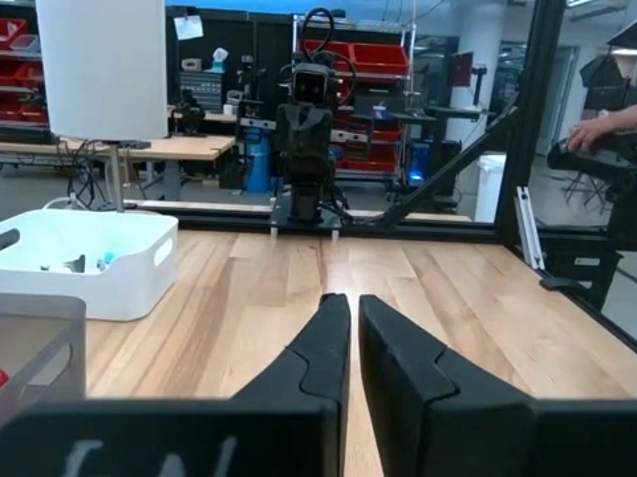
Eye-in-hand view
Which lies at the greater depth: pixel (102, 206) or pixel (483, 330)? pixel (102, 206)
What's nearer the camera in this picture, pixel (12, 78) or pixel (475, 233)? pixel (475, 233)
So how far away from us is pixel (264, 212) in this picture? ~82.2 cm
